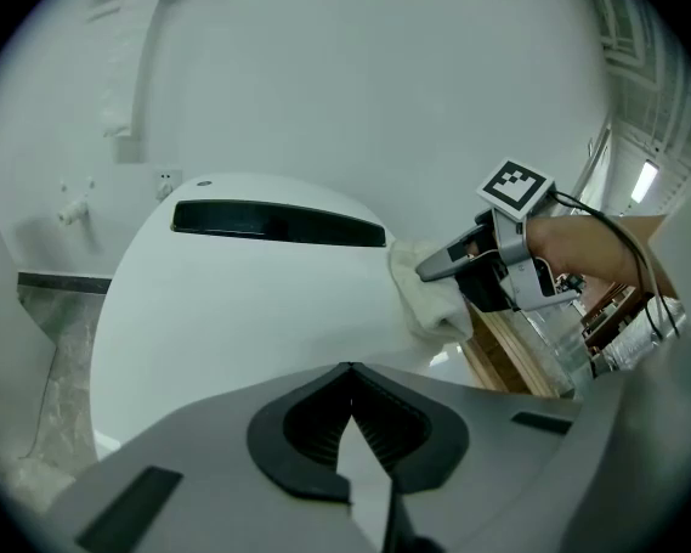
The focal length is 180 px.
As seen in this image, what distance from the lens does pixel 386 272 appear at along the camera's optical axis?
9.41 inches

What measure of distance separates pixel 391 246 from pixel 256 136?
0.40m

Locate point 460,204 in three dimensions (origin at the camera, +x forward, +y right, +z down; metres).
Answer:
(0.672, 0.488, -0.305)

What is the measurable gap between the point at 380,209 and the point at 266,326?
55.5 centimetres

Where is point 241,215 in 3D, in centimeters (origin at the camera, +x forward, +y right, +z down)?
(18.8, -11.9, -7.0)

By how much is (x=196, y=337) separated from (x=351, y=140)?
517 millimetres

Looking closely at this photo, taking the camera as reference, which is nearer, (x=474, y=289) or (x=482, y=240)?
(x=482, y=240)

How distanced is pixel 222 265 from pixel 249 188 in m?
0.13

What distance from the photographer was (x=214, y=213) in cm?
17.6

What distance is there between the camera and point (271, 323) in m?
0.14

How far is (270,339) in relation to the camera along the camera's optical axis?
13.6cm

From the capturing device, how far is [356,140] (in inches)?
16.40

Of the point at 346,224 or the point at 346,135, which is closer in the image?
the point at 346,224

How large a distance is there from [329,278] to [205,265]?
0.12 meters

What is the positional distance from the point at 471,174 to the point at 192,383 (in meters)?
0.91

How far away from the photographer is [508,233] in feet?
0.45

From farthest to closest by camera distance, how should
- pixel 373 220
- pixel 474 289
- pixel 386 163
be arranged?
1. pixel 386 163
2. pixel 373 220
3. pixel 474 289

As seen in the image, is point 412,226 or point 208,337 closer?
point 208,337

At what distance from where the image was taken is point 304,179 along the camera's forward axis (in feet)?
1.49

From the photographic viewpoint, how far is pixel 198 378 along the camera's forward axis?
10.8cm

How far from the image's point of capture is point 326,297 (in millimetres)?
168

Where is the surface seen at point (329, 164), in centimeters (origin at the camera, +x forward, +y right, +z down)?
(44.5, -4.2, -29.9)

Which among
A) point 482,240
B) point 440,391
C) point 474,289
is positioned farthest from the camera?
point 474,289
